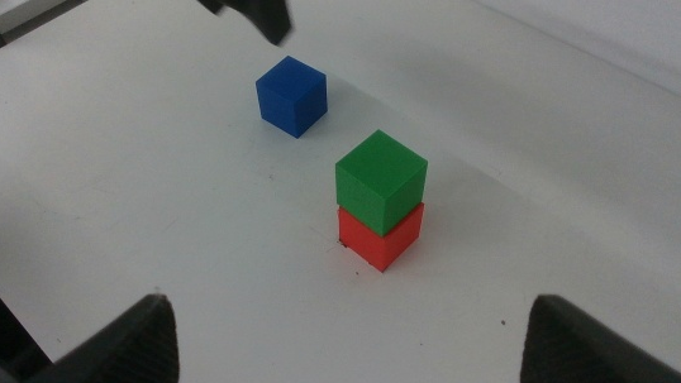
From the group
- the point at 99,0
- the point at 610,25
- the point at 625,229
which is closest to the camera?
the point at 625,229

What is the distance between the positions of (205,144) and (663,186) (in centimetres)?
44.2

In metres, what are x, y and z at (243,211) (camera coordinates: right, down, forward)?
(-0.089, 0.019, 0.523)

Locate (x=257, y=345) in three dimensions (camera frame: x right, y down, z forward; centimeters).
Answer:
(-6.5, 12.1, 44.4)

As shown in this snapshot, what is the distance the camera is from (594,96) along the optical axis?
632 millimetres

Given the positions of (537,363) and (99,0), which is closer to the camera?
(537,363)

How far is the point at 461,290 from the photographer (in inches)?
18.88

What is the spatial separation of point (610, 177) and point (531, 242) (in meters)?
0.12

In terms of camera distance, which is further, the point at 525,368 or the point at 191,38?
the point at 191,38

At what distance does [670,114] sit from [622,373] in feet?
2.03

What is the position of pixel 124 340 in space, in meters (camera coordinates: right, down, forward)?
(-0.035, 0.024, 0.092)

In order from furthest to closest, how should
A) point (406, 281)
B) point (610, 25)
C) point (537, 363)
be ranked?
point (610, 25) > point (406, 281) > point (537, 363)

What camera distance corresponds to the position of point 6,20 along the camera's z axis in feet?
2.34

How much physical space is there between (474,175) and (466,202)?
36 millimetres

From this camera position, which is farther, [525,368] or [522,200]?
[522,200]

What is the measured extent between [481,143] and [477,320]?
197 mm

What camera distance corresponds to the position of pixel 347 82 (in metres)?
0.64

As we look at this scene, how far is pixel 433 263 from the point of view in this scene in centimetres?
49.5

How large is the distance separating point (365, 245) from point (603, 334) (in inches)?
14.83

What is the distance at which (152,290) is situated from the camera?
1.554 ft

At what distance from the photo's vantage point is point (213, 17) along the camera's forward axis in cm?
70.5

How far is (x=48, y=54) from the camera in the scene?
0.66m

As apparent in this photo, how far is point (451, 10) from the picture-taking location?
72.4 cm
